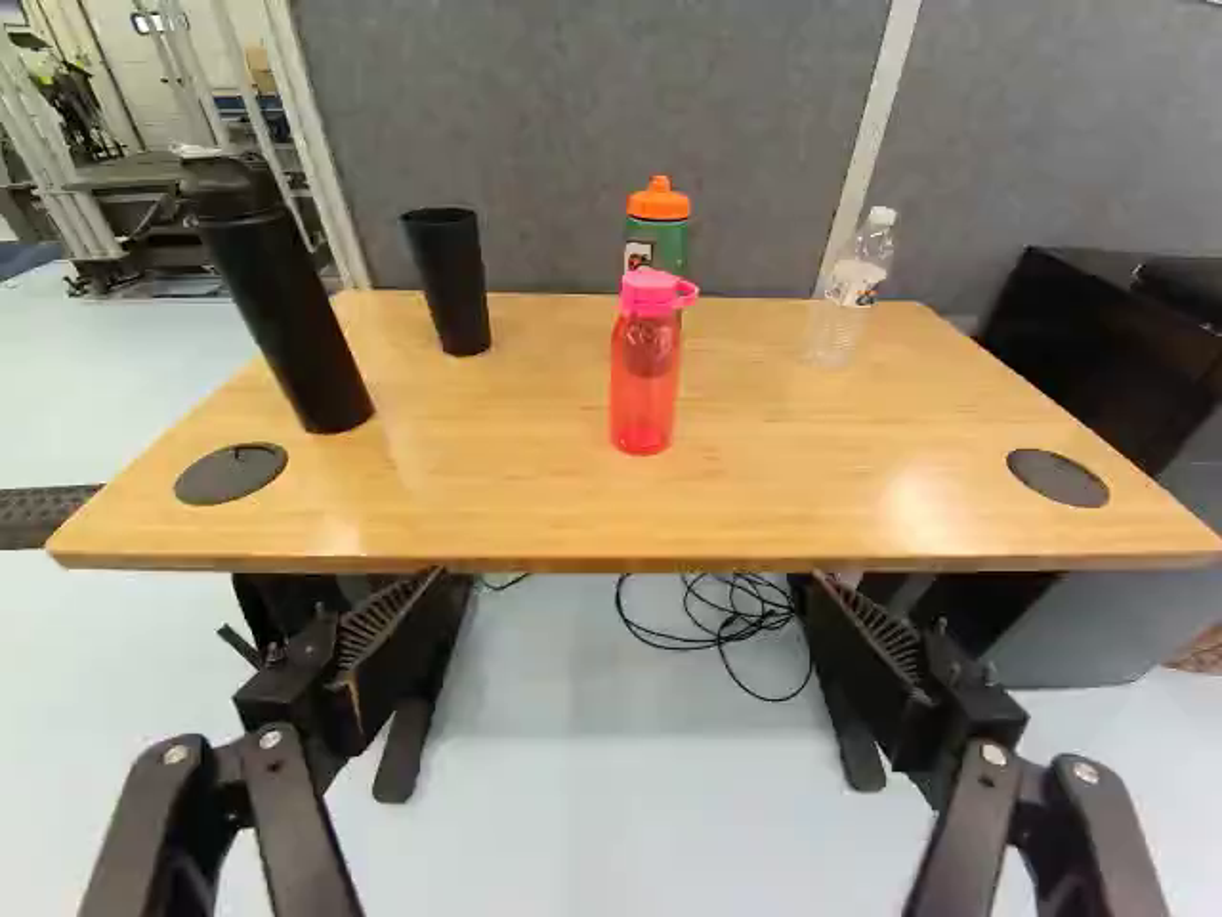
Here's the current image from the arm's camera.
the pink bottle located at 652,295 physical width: 2.5 in
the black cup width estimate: 2.9 in
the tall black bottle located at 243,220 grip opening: 2.7 in
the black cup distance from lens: 20.5 in
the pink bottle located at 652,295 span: 6.7 in
